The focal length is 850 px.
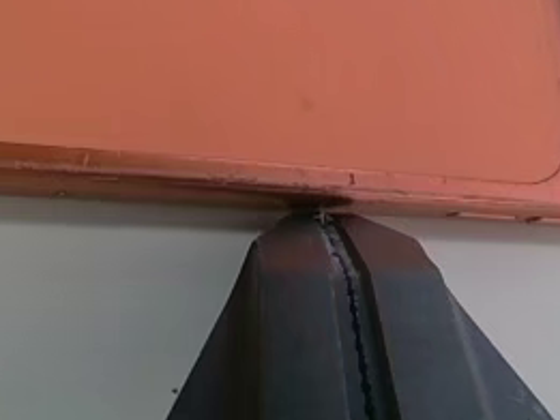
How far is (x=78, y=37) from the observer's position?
0.09 m

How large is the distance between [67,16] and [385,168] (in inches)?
1.56

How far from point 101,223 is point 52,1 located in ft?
0.08

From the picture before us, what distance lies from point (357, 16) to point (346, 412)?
56mm

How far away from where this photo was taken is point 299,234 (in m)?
0.09

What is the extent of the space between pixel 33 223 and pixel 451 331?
43 millimetres

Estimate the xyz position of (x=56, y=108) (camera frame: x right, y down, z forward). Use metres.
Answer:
(-0.022, -0.010, 0.084)

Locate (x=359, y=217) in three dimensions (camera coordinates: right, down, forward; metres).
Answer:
(0.009, 0.001, 0.096)

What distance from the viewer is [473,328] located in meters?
0.07

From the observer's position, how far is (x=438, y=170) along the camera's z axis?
0.10 meters

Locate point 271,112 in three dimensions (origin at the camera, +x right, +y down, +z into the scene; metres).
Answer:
(-0.001, -0.011, 0.094)

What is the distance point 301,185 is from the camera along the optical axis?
94 mm

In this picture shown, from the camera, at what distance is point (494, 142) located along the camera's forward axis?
0.11m

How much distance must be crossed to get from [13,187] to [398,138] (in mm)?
45

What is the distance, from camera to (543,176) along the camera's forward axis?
0.11 metres

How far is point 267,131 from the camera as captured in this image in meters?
0.09

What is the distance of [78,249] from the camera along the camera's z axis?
0.289 ft
